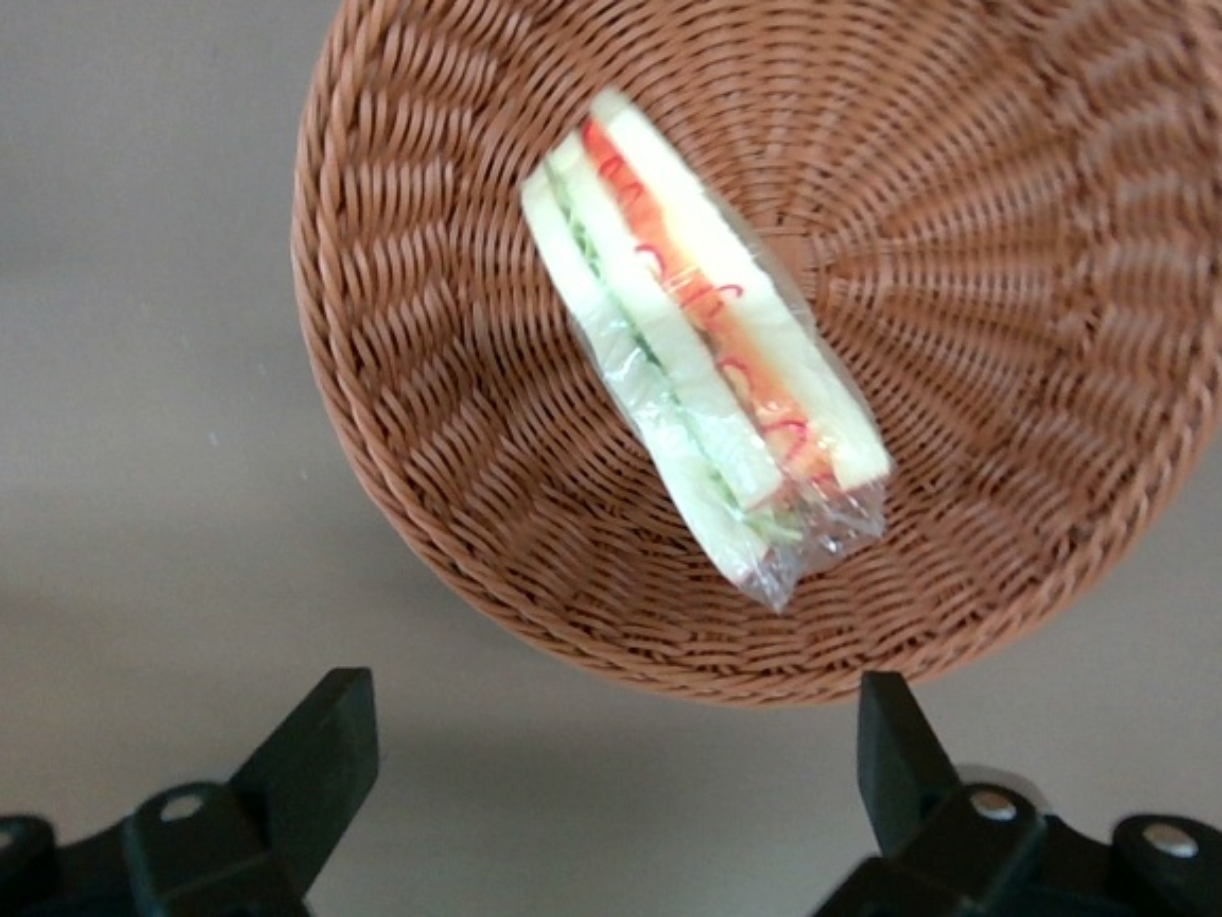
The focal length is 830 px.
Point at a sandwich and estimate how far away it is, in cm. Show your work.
Position in the image: (701, 368)
Endpoints: (611, 398), (793, 289)
Span in the image = √((793 - 611)² + (398 - 289)²) = 212 px
Real span ≈ 5.4 cm
Depth = focal length · real span / span in the image = 830 · 5.4 / 212 = 21.1 cm
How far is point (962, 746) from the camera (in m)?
0.36
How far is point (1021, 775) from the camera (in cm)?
36.1
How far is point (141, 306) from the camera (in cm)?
30.1
